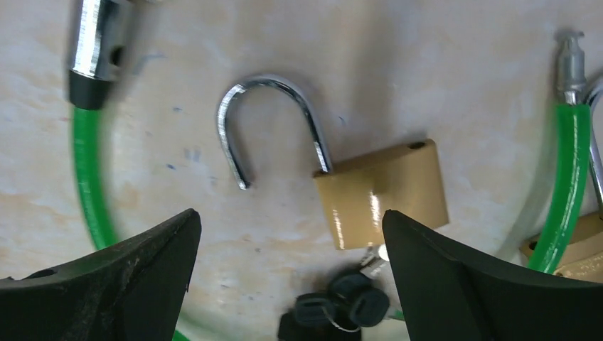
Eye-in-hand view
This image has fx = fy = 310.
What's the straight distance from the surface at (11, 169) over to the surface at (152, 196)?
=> 87 millimeters
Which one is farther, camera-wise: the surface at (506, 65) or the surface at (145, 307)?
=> the surface at (506, 65)
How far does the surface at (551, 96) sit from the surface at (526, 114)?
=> 14 millimeters
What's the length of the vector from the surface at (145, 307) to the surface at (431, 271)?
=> 90 millimeters
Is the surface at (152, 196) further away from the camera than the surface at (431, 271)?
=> yes
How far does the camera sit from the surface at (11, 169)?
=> 187 millimeters
